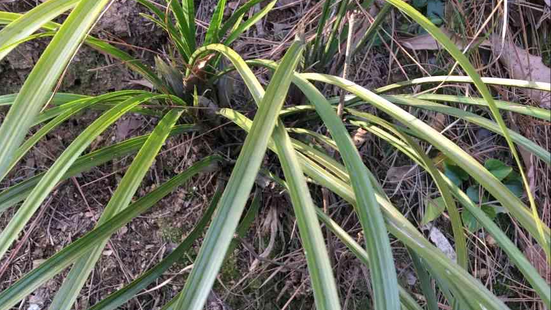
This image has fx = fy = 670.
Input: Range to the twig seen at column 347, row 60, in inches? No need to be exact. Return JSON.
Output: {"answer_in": 23}
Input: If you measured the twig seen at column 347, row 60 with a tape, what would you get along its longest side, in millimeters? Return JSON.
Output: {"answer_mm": 89}
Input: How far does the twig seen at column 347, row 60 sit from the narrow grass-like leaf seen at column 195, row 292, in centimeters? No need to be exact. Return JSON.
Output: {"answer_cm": 26}
